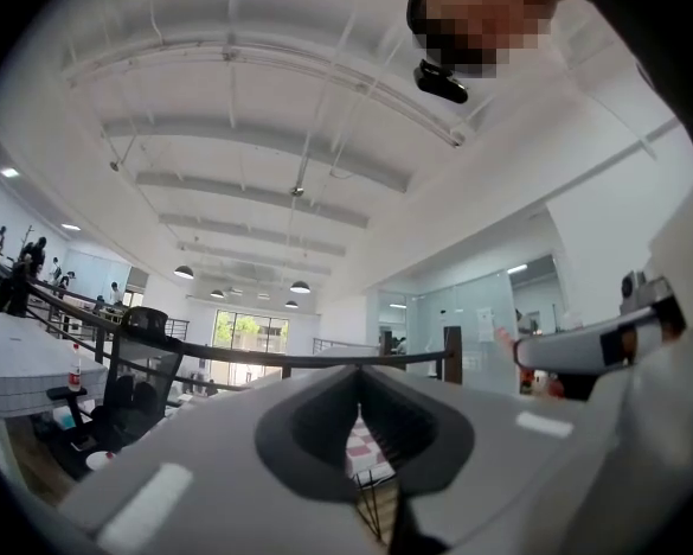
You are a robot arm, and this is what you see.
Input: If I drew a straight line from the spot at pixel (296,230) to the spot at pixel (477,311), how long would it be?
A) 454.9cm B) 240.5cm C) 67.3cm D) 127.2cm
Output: A)
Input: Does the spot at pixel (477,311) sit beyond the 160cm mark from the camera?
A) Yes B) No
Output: A)
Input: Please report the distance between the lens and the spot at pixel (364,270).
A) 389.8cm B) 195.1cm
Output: A)
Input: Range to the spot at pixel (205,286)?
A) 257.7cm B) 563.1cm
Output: B)
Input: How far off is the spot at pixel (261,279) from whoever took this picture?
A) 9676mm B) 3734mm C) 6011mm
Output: C)
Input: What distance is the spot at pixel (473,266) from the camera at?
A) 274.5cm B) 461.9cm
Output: A)
